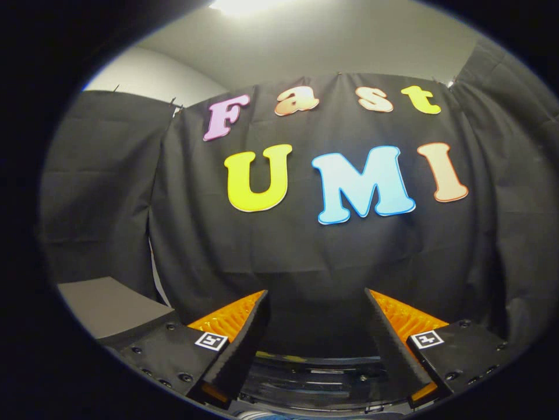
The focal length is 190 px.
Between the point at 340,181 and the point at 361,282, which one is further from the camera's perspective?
the point at 340,181

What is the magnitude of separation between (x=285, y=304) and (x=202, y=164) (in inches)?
34.31

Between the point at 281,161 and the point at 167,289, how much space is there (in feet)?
3.213

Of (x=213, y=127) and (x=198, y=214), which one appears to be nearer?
(x=198, y=214)

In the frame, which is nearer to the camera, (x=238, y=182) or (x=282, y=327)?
(x=282, y=327)

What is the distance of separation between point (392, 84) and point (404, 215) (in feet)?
3.030

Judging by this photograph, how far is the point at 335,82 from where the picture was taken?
2.725 feet

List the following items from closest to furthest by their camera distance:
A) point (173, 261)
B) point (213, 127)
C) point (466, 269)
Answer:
point (466, 269)
point (173, 261)
point (213, 127)

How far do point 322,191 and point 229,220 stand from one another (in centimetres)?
43.0

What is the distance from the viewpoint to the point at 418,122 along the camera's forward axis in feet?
2.073

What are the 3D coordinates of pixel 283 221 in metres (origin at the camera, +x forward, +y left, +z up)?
(0.752, -0.016, -0.051)

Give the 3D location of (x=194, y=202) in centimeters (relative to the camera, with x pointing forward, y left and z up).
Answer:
(89.7, 43.1, 4.8)

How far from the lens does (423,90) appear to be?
64.6 centimetres

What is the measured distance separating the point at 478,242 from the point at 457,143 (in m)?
0.534

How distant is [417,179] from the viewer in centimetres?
58.5

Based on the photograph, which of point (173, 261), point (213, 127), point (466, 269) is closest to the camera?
point (466, 269)

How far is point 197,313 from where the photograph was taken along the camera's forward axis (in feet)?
2.594

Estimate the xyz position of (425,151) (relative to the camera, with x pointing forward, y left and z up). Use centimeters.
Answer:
(59.0, -58.9, 29.5)

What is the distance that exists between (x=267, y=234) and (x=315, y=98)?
82.8 cm

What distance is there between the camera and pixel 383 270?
1.875 feet

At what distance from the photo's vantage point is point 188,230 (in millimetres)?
875

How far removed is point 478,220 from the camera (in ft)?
1.442

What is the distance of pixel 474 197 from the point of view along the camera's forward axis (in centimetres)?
46.1
